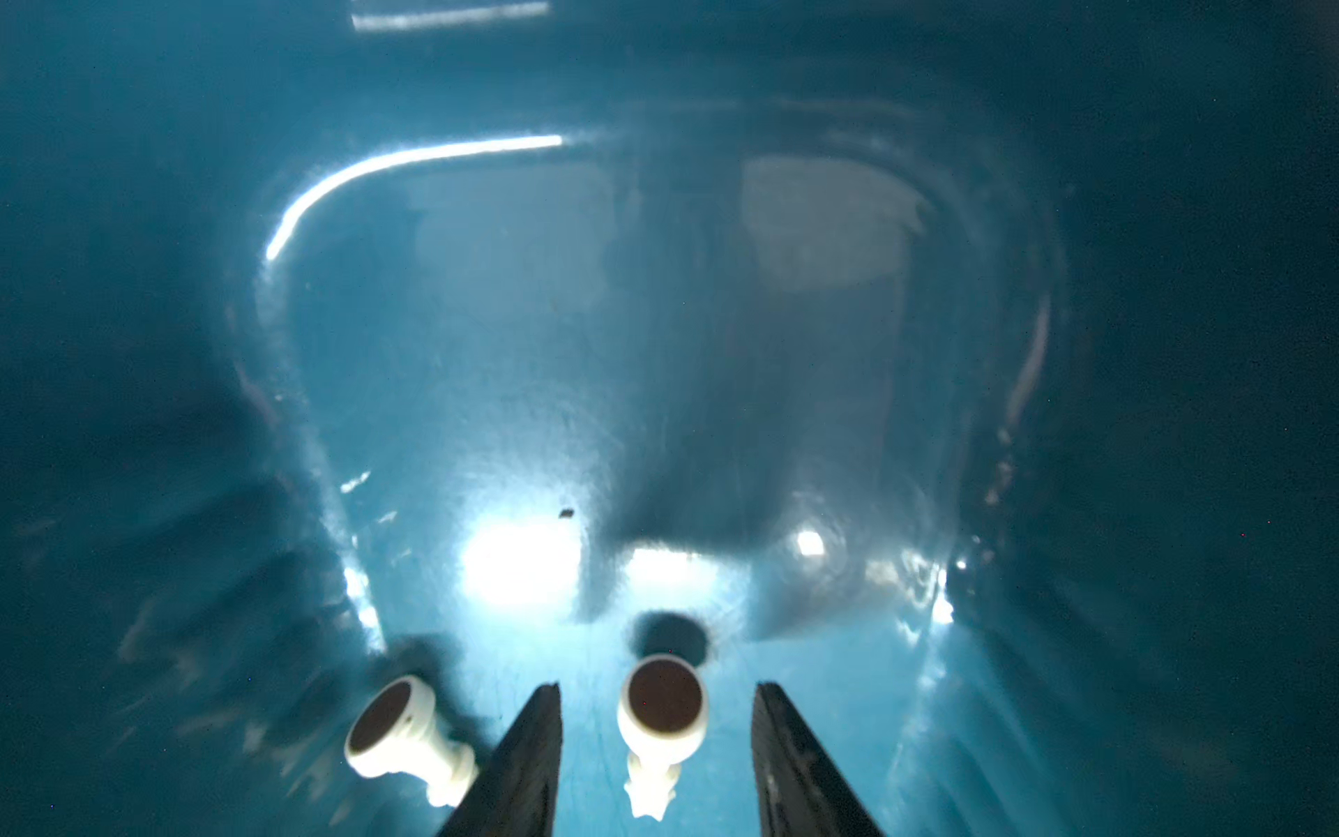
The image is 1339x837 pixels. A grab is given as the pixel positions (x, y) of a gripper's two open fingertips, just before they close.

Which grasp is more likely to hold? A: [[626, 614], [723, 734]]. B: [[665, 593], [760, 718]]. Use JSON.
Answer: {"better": "A", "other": "slips"}

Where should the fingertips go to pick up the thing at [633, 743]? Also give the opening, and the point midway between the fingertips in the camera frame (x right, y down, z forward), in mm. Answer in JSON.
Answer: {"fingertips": [[574, 675], [752, 692]], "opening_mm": 41, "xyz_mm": [2, 51, 107]}

